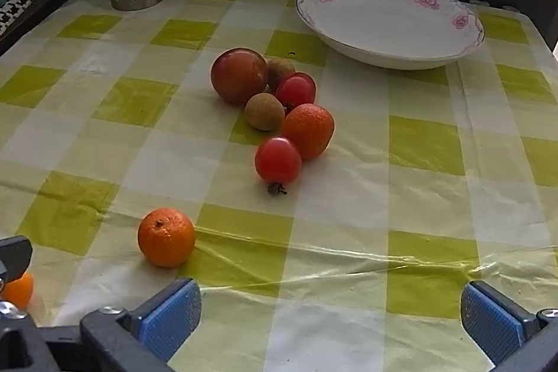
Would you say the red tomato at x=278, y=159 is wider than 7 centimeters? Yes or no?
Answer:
no
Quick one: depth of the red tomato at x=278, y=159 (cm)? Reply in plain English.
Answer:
It's 26.4 centimeters away.
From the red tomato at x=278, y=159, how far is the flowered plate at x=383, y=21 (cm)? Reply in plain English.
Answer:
My estimate is 24.6 centimeters.
